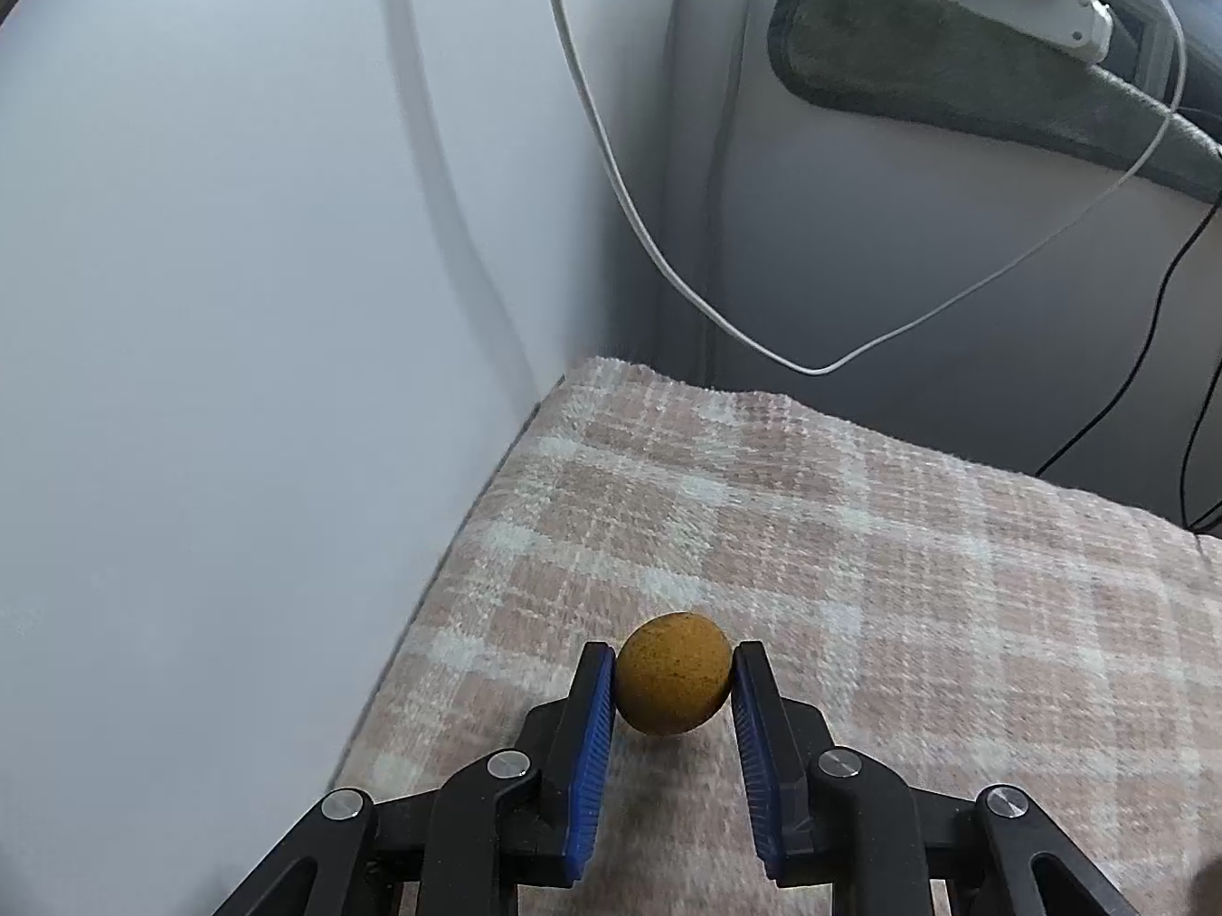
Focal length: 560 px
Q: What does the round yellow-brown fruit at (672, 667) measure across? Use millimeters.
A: 23 mm
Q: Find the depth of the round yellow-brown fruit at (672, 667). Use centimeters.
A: 10.8 cm
